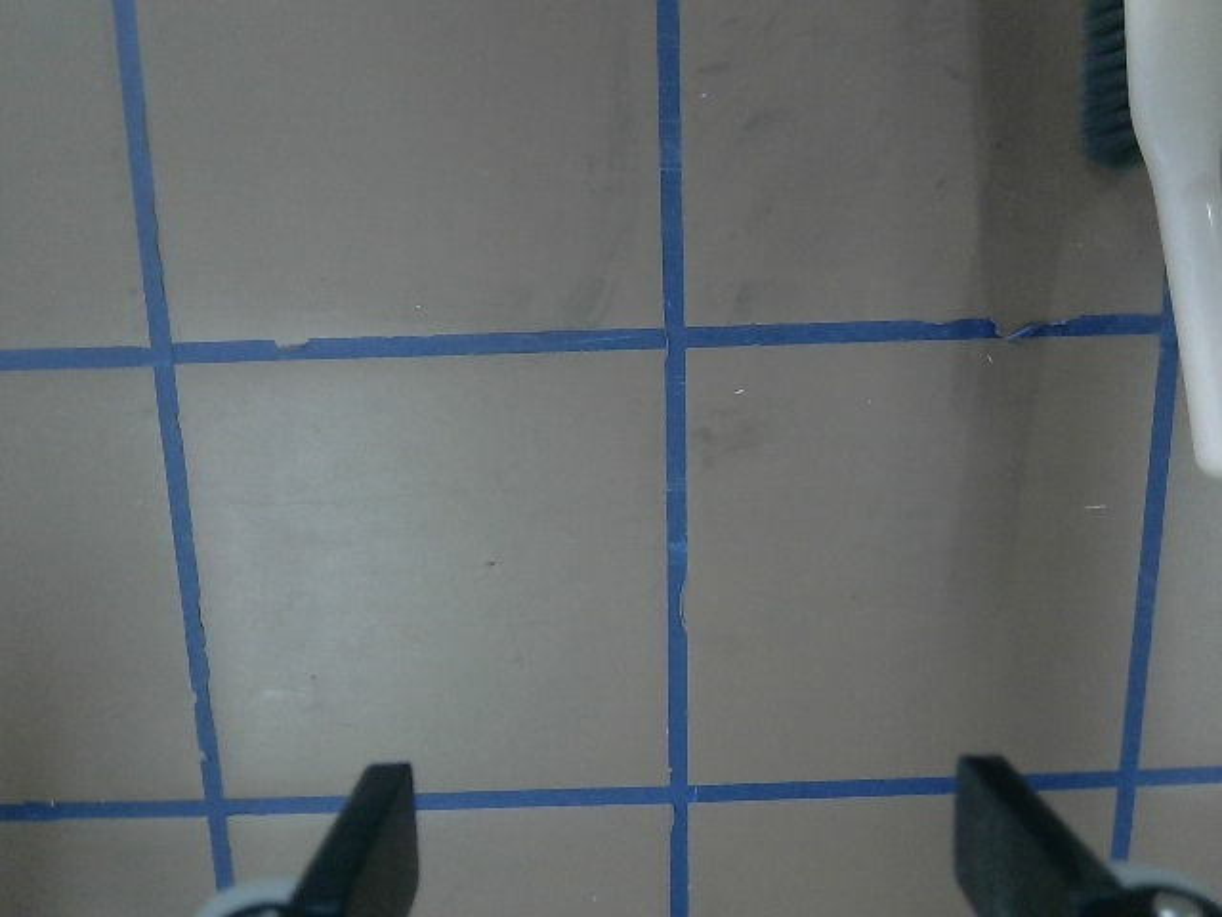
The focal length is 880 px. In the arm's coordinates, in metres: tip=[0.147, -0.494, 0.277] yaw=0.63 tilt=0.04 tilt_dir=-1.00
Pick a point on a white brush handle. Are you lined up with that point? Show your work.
White brush handle: at (1173, 37)
Where the gripper would land: (642, 503)
Error right in the picture ≈ 0.210 m
Error up in the picture ≈ 0.197 m
Picture right, in the arm's axes = (cos(yaw), sin(yaw)) = (cos(0.63), sin(0.63)) = (0.808, 0.589)
Picture up, in the arm's axes = (-sin(yaw), cos(yaw)) = (-0.589, 0.808)
Move = error right * picture right + error up * picture up = 0.210 * (0.808, 0.589) + 0.197 * (-0.589, 0.808) = (0.054, 0.283) m
New position = tip + move = (0.147, -0.494) + (0.054, 0.283) = (0.201, -0.211) m
Distance to move = sqrt(0.054^2 + 0.283^2) = 0.288 m
Lined up (within 0.02 m)? 0.288 >= 0.02, so no
